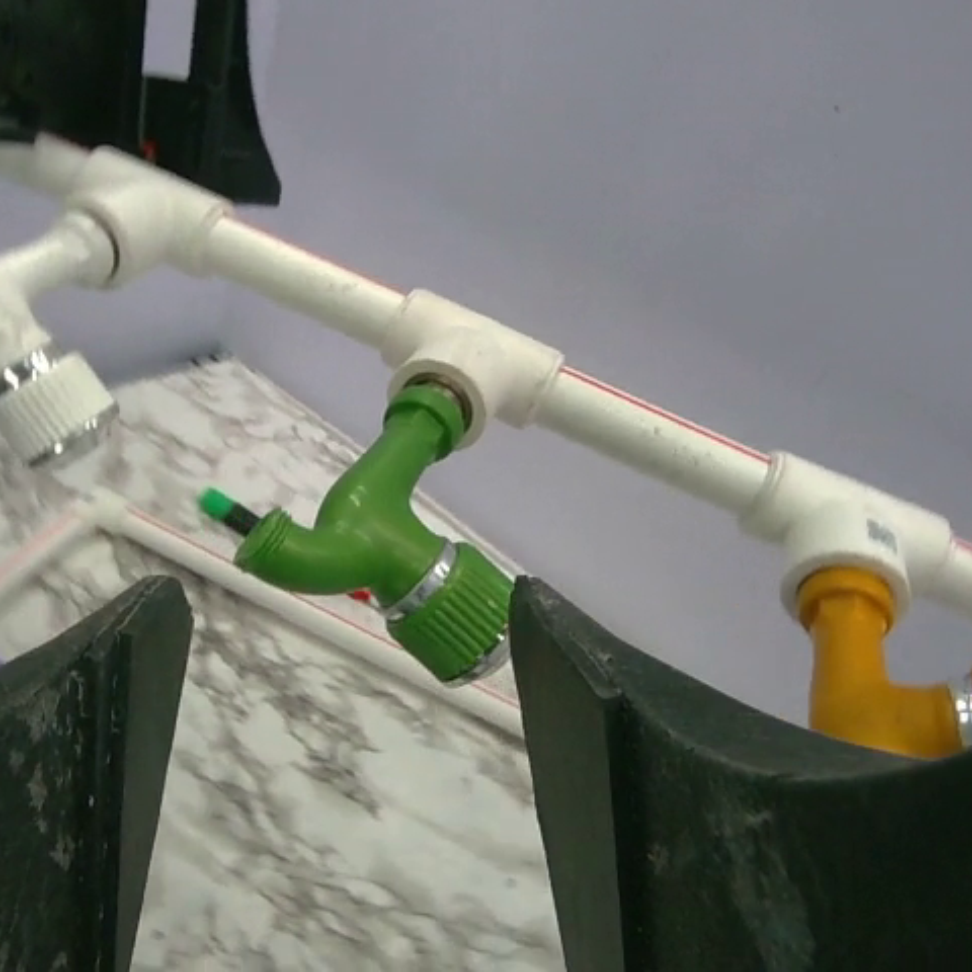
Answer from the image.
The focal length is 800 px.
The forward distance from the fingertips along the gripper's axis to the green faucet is 41 millimetres.
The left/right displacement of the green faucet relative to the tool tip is 24 millimetres right.
